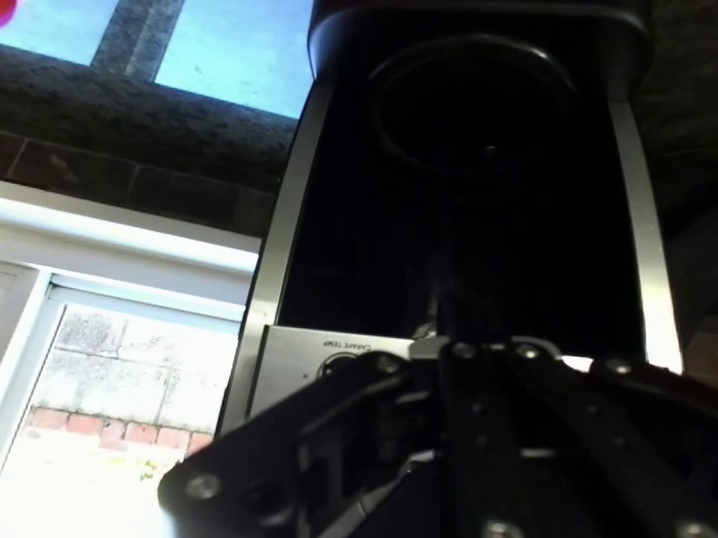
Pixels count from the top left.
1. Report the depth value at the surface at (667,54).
approximately 35.0 cm
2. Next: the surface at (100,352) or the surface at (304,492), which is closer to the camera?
the surface at (304,492)
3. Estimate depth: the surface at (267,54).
approximately 39.2 cm
